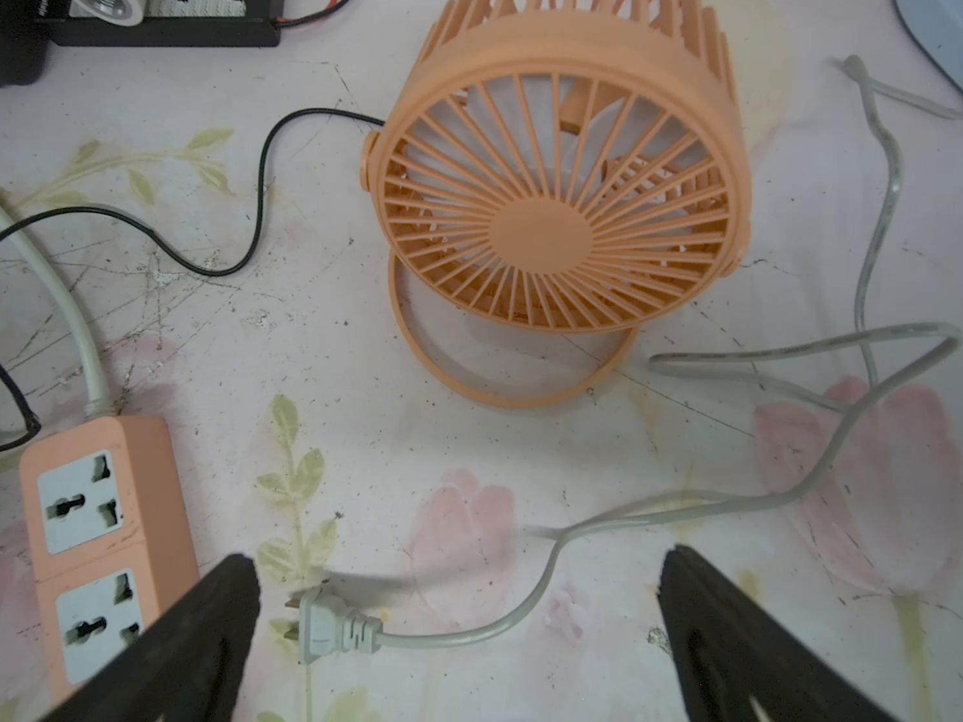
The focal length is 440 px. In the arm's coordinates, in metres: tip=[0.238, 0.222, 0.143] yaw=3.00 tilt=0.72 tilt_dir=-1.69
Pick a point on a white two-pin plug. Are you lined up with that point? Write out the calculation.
White two-pin plug: pixel (333, 629)
Where the gripper would land if it went straight down: (460, 501)
Offset right in the image ≈ -0.057 m
Offset up in the image ≈ -0.049 m
Image right, in the arm's axes = (cos(yaw), sin(yaw)) = (cos(3.00), sin(3.00)) = (-0.990, 0.141)
Image up, in the arm's axes = (-sin(yaw), cos(yaw)) = (-0.141, -0.990)
Move = offset right × image right + offset up × image up = -0.057 × (-0.990, 0.141) + (-0.049) × (-0.141, -0.990) = (0.063, 0.040) m
New position = tip + move = (0.238, 0.222) + (0.063, 0.040) = (0.301, 0.262) m
Distance to move = √(0.063² + 0.040²) = 0.075 m
Lined up (within 0.02 m)? 0.075 ≥ 0.02, so no
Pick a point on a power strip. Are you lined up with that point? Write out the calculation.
Power strip: pixel (100, 483)
Where the gripper would land if it went straight down: (460, 501)
Offset right in the image ≈ -0.163 m
Offset up in the image ≈ 0.009 m
Image right, in the arm's axes = (cos(yaw), sin(yaw)) = (cos(3.00), sin(3.00)) = (-0.990, 0.141)
Image up, in the arm's axes = (-sin(yaw), cos(yaw)) = (-0.141, -0.990)
Move = offset right × image right + offset up × image up = -0.163 × (-0.990, 0.141) + 0.009 × (-0.141, -0.990) = (0.160, -0.032) m
New position = tip + move = (0.238, 0.222) + (0.160, -0.032) = (0.398, 0.190) m
Distance to move = √(0.160² + (-0.032)²) = 0.163 m
Lined up (within 0.02 m)? 0.163 ≥ 0.02, so no
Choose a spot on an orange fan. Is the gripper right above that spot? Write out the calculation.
Orange fan: pixel (557, 167)
Where the gripper would land if it went straight down: (460, 501)
Offset right in the image ≈ 0.030 m
Offset up in the image ≈ 0.101 m
Image right, in the arm's axes = (cos(yaw), sin(yaw)) = (cos(3.00), sin(3.00)) = (-0.990, 0.141)
Image up, in the arm's axes = (-sin(yaw), cos(yaw)) = (-0.141, -0.990)
Move = offset right × image right + offset up × image up = 0.030 × (-0.990, 0.141) + 0.101 × (-0.141, -0.990) = (-0.044, -0.096) m
New position = tip + move = (0.238, 0.222) + (-0.044, -0.096) = (0.194, 0.126) m
Distance to move = √((-0.044)² + (-0.096)²) = 0.106 m
Lined up (within 0.02 m)? 0.106 ≥ 0.02, so no
